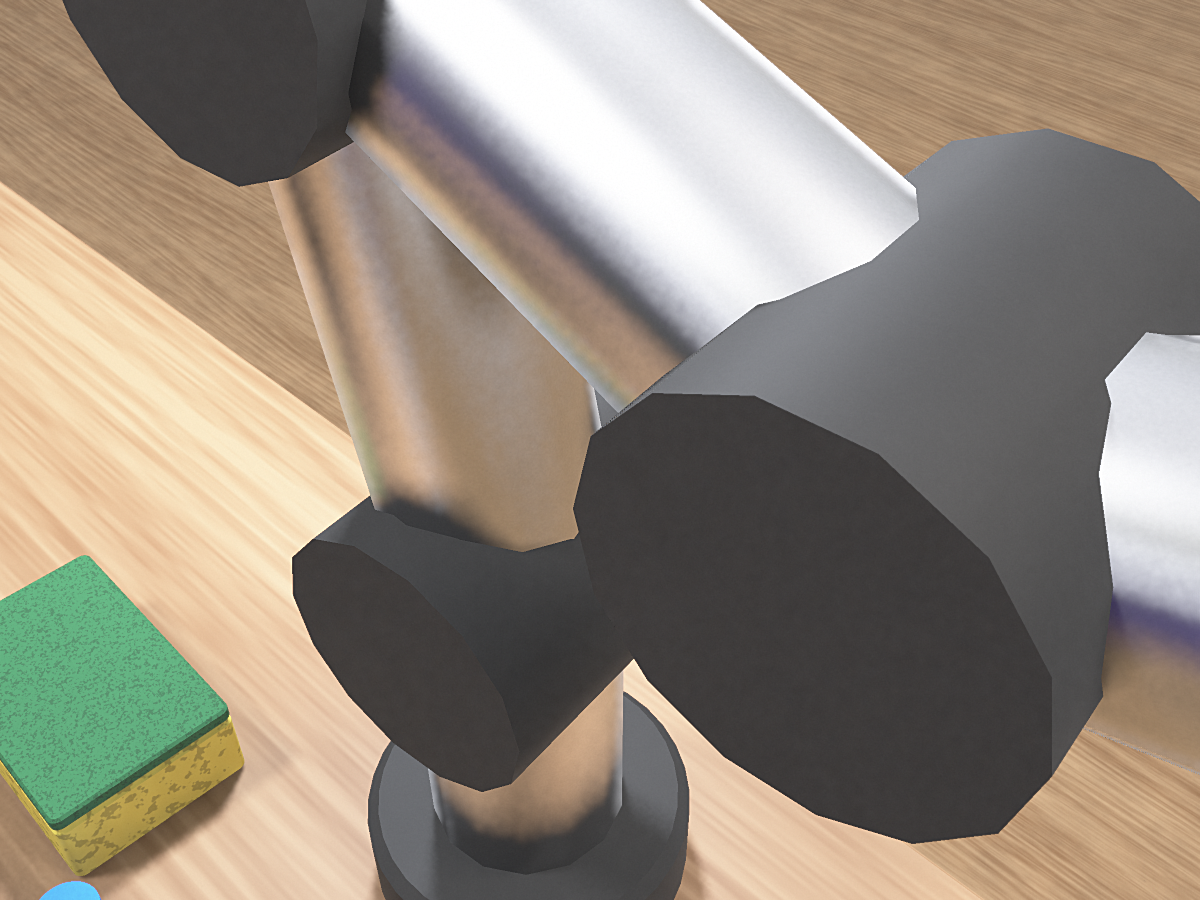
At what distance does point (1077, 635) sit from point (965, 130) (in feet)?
8.748

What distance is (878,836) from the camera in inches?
18.22

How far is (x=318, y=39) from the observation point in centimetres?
22.1

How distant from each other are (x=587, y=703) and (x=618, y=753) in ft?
0.210

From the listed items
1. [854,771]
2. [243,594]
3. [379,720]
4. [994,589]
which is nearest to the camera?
[994,589]

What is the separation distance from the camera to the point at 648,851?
1.378 ft

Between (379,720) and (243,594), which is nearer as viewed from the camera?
(379,720)

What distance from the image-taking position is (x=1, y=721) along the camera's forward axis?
1.500ft

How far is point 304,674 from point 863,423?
1.278ft

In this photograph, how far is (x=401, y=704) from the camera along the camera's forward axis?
35.2 cm

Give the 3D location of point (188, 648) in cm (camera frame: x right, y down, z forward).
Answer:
(-16.2, 7.8, 52.5)

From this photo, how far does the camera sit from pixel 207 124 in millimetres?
257

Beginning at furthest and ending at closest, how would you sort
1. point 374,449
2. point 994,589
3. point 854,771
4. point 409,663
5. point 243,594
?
point 243,594
point 409,663
point 374,449
point 854,771
point 994,589

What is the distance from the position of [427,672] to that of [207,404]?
0.345 m

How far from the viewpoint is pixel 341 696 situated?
0.508m

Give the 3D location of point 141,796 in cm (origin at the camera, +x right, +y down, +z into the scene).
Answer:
(-15.5, 11.7, 45.1)

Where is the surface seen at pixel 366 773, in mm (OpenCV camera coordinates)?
(-85, 117, 483)

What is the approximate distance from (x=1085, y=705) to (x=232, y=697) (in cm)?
39.3

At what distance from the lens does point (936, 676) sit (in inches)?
7.01

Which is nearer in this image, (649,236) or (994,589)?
(994,589)

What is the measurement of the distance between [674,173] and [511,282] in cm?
3.8

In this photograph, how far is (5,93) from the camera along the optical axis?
2796 mm
